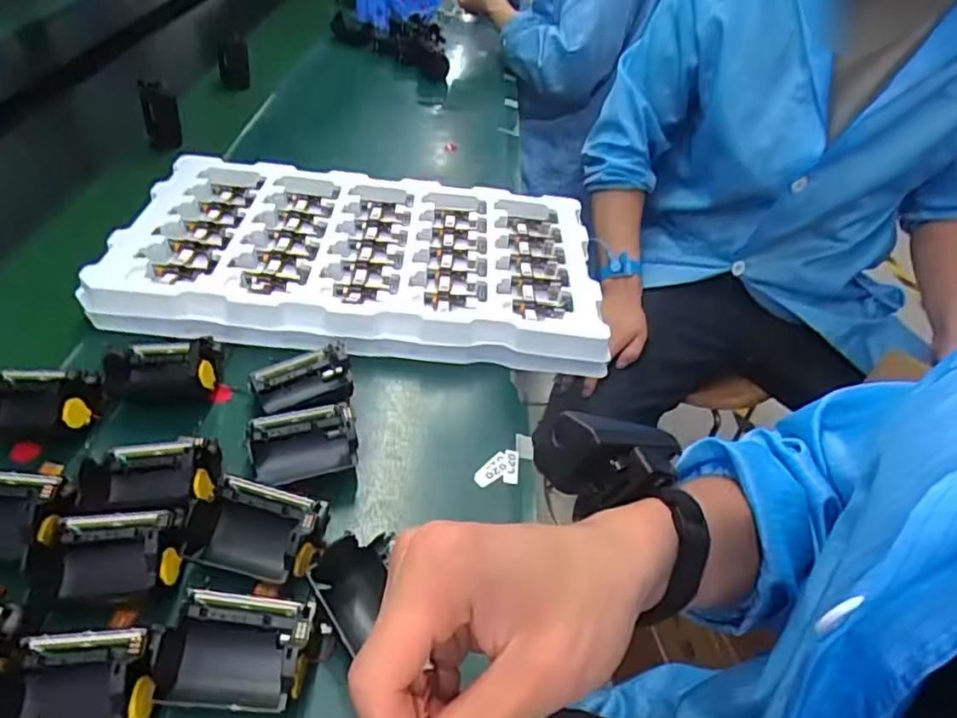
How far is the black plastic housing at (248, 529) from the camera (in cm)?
37.2
